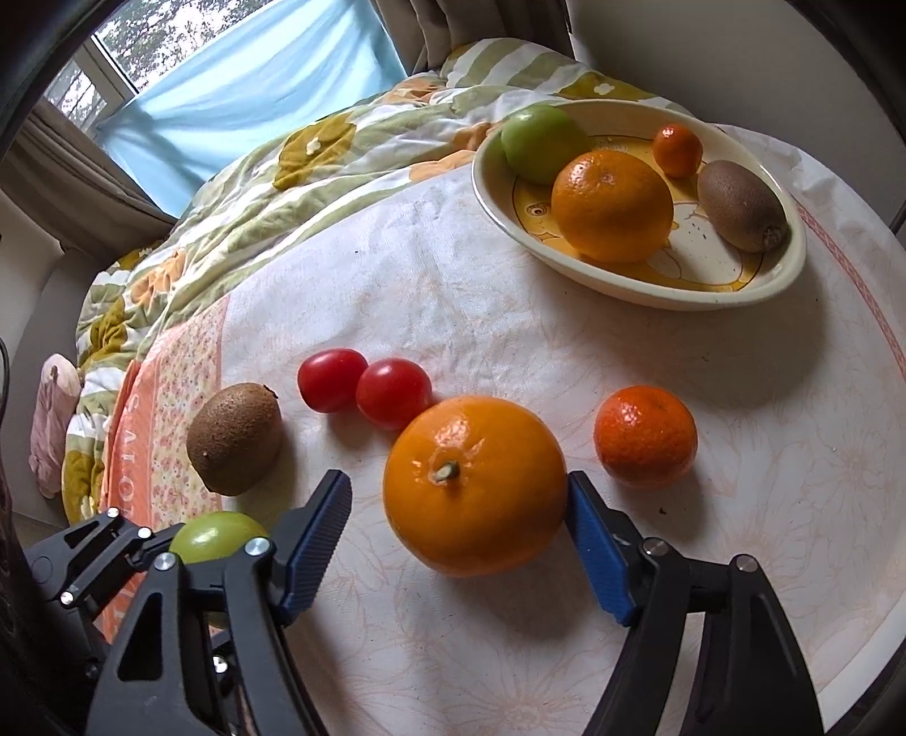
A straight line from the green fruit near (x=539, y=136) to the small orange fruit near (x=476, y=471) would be seventeen centimetres long.
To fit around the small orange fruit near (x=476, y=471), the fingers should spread six centimetres.
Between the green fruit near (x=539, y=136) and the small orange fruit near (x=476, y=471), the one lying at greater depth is the green fruit.
